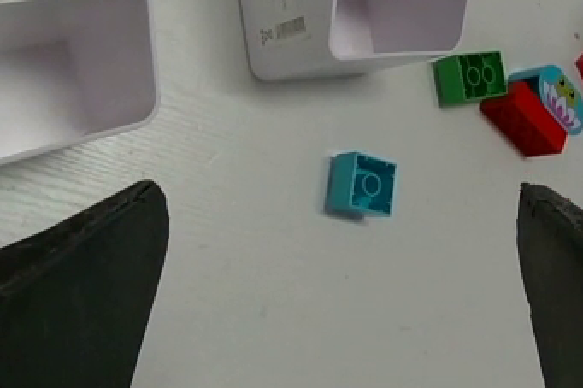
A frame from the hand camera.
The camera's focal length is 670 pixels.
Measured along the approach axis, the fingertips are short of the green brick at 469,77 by 23.4 cm.
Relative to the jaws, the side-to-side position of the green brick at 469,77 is 7.6 cm right.
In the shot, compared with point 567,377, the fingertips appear higher.
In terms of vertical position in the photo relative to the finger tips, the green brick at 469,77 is further up.
